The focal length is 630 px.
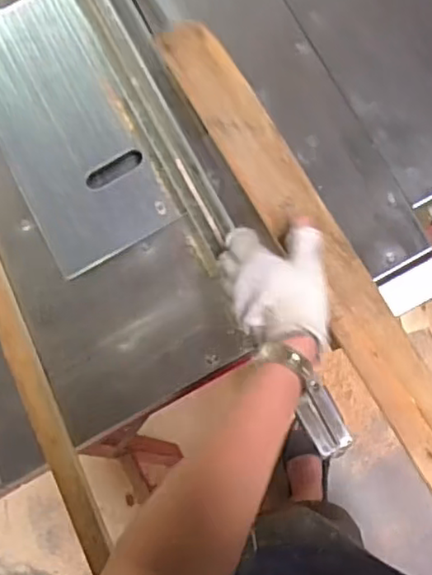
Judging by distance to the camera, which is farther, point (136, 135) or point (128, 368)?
point (136, 135)

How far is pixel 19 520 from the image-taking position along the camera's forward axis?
4.702 ft

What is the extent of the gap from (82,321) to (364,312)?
0.35 m

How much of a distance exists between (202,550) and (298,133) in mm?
550

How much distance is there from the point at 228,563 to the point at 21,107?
660 millimetres

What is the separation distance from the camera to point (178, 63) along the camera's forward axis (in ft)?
2.46

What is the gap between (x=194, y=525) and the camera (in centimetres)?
42.0

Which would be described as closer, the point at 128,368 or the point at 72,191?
the point at 128,368

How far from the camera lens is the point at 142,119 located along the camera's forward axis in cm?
80.7

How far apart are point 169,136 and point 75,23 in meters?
0.21

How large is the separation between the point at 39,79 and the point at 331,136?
1.219ft

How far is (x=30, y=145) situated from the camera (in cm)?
87.0

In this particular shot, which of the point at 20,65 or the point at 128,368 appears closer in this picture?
the point at 128,368

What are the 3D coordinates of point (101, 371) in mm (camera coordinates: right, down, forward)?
(-130, 105, 765)

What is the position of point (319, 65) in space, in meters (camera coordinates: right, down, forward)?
(0.133, -0.259, 0.827)

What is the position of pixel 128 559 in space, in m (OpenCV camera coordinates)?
(-0.057, 0.177, 0.393)

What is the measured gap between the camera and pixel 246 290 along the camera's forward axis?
0.58 metres

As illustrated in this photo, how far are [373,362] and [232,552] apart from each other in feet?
0.81

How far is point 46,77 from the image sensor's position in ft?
2.92

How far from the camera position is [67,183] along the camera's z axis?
0.84 meters

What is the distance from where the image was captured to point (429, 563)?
1209 mm
